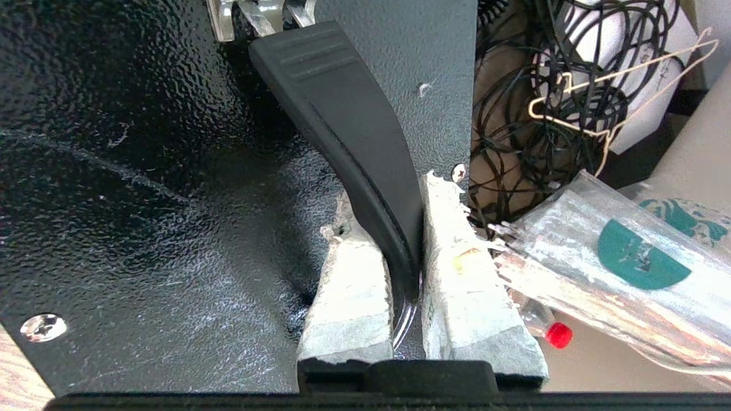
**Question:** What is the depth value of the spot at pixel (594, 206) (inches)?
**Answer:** 17.5 inches.

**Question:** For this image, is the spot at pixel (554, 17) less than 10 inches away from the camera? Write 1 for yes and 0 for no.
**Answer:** 0

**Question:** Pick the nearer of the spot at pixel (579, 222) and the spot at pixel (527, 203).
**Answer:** The spot at pixel (579, 222).

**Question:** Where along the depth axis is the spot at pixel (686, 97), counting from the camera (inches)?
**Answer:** 29.6 inches.

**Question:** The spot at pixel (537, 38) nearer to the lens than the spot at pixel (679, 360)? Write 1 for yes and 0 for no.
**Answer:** 0

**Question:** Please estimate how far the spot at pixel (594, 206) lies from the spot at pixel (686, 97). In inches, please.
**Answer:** 21.2 inches.

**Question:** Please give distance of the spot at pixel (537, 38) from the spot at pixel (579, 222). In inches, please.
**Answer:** 11.5 inches.

